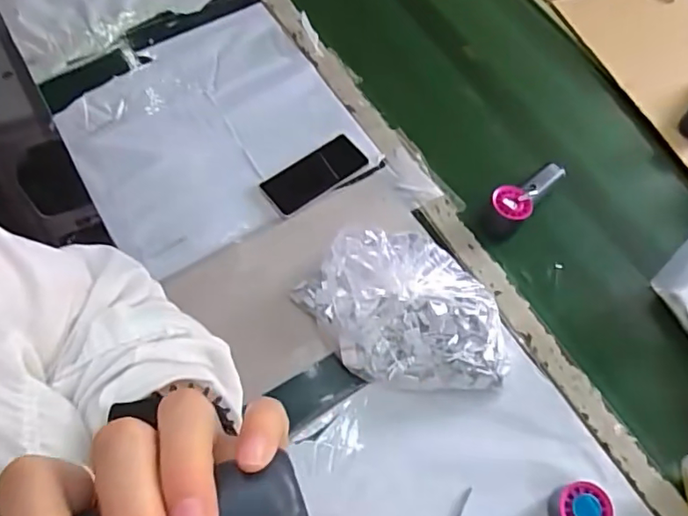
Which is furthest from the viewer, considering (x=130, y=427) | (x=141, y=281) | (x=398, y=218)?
(x=398, y=218)

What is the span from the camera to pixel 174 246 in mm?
770

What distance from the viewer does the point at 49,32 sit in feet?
3.116

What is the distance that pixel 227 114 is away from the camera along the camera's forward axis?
0.885 meters

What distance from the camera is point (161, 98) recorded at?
0.899 meters

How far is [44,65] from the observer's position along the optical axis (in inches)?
36.56

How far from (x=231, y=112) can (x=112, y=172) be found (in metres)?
0.200

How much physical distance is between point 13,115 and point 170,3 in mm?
502

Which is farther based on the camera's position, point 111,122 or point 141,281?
point 111,122

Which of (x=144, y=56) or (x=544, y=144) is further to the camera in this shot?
(x=544, y=144)

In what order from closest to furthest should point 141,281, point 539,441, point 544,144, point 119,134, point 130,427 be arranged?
point 130,427 < point 141,281 < point 539,441 < point 119,134 < point 544,144

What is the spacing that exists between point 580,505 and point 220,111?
0.752 m

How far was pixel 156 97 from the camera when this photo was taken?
0.899 metres

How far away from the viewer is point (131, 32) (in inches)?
37.59

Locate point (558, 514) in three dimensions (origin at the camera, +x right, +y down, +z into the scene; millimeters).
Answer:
(250, 299, 606)

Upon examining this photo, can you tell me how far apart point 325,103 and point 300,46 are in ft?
0.463

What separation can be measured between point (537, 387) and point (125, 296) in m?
0.508

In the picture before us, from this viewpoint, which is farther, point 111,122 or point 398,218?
point 111,122

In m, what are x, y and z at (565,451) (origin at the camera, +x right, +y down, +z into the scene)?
(0.265, 0.231, 0.627)

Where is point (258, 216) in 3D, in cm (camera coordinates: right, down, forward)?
(-12.1, -5.8, 79.2)

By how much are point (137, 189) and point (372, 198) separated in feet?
1.132

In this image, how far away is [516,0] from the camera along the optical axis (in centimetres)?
114.2

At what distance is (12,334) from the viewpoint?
0.288m
